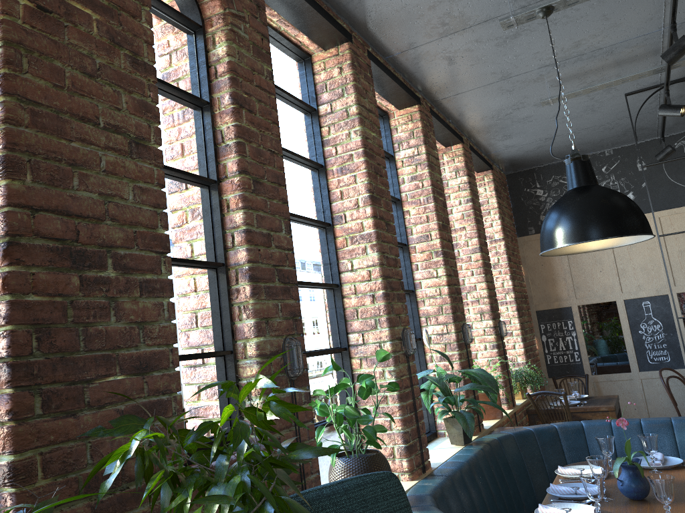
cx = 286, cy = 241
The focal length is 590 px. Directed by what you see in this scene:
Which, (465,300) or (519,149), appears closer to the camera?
(465,300)

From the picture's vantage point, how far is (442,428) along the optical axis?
4057 millimetres

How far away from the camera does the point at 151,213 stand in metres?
1.68

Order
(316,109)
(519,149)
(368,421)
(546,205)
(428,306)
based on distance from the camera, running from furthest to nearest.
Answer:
(546,205) → (519,149) → (428,306) → (316,109) → (368,421)

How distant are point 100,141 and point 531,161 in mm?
6162

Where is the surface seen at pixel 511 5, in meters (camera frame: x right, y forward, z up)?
(1.29, 3.39, 1.36)

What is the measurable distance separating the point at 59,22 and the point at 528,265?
6433 millimetres

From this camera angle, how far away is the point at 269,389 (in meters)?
2.01

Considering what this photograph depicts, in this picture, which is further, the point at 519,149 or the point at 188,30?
the point at 519,149

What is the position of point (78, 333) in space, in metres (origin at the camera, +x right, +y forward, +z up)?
(-0.49, 1.39, -0.22)

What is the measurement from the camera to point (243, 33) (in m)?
2.32

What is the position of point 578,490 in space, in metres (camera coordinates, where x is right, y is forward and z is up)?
(1.44, 2.90, -1.23)

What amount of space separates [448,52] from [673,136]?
12.8ft

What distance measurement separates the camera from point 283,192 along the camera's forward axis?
7.75 feet

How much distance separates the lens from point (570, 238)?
2.83 m

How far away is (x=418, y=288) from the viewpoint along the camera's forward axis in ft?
13.9

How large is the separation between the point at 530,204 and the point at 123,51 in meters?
6.24

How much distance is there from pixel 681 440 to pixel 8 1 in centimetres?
423

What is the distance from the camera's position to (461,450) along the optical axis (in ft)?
11.5

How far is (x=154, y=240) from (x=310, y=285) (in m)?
1.38

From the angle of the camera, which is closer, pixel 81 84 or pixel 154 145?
pixel 81 84

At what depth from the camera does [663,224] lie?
6.25 metres

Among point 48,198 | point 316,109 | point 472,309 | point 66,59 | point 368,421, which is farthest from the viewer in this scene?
point 472,309
